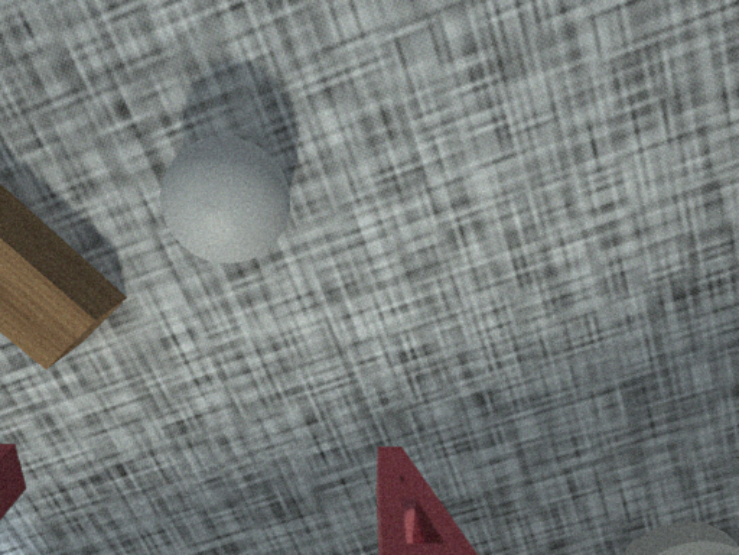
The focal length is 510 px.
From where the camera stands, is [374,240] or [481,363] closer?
[374,240]

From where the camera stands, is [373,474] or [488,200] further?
[373,474]

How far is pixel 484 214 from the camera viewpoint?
0.944 feet

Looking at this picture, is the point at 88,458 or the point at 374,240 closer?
the point at 374,240

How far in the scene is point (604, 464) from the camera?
33.5 centimetres

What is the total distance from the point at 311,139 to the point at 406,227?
7.2cm

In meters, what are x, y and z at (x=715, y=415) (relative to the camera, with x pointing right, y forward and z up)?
(0.222, 0.325, -0.089)

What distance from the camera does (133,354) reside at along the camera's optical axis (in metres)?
0.313

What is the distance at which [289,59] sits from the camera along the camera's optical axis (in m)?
0.265

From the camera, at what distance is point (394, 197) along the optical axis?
28.5cm

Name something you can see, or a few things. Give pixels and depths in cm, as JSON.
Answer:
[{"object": "block", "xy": [46, 286], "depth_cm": 26.1}, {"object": "ball", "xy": [225, 200], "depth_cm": 22.4}]

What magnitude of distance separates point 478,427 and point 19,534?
0.326m

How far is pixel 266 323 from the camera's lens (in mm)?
307

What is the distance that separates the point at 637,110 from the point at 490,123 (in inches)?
3.11

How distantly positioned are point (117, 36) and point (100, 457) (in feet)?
0.848

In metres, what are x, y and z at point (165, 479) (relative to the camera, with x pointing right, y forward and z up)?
(-0.137, 0.339, -0.135)

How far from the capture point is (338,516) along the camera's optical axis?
34.8 cm

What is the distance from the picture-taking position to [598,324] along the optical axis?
307 millimetres
